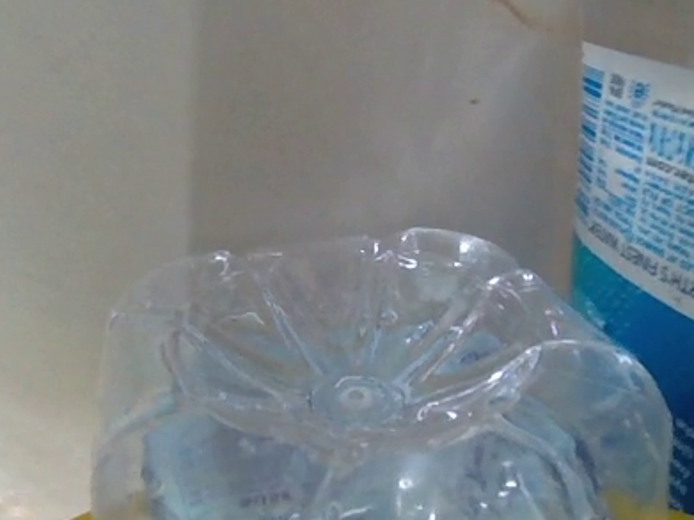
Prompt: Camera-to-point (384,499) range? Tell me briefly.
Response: The distance from the camera to point (384,499) is 6.7 centimeters.

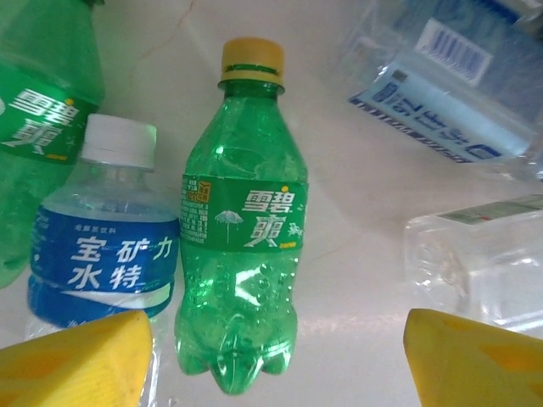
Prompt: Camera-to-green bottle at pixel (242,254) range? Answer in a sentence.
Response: The distance from the camera to the green bottle at pixel (242,254) is 14.0 centimeters.

